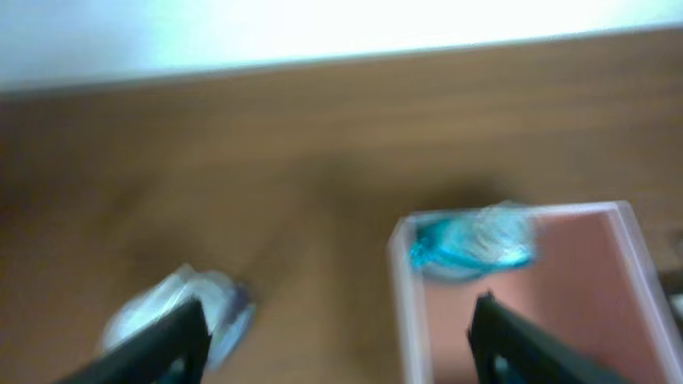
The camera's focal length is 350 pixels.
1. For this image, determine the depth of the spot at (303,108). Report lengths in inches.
18.3in.
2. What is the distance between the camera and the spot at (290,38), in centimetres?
It's about 45.9cm away.
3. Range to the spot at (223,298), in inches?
The depth is 11.7in.
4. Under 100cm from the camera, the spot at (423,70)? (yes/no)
yes
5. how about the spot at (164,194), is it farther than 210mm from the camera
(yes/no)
yes
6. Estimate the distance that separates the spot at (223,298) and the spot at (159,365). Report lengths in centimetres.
Straight line: 24.2cm.
